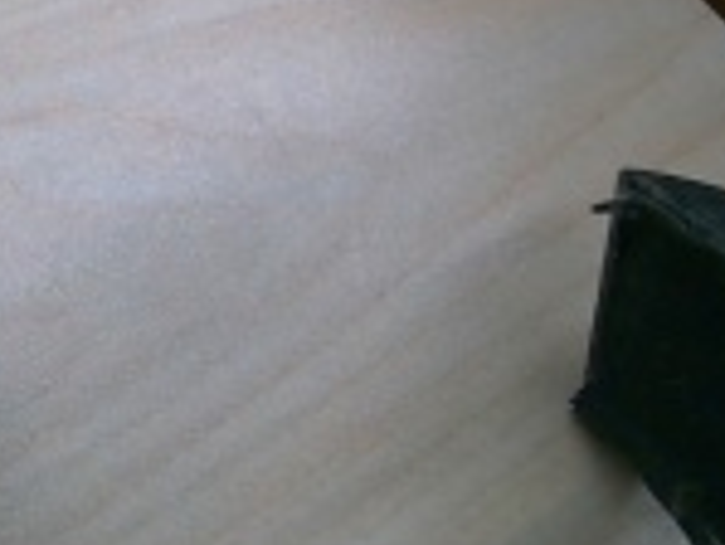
> distance from camera to the spot at pixel 469,153? Report lengths in inches. Just the number.
4.7
> How far off is the spot at pixel 163,138 from whoever took this picture? Report lengths in inches. Just the number.
4.5
> The spot at pixel 683,138 vs the spot at pixel 693,274: is the first one nearer the camera? Answer yes or no.
No.
> depth of the spot at pixel 523,55
Report lengths in inches. Just the number.
5.0
> Please tell me the depth of the spot at pixel 343,313 as seen from the camera. Report lengths in inches. Just the number.
4.3
> The spot at pixel 610,498 is how far from the camera? Report lengths in inches. Just the number.
4.2
> How far apart, point to point, are the spot at pixel 523,55 and the spot at pixel 610,498? Report lengths in inches. Just the number.
1.9
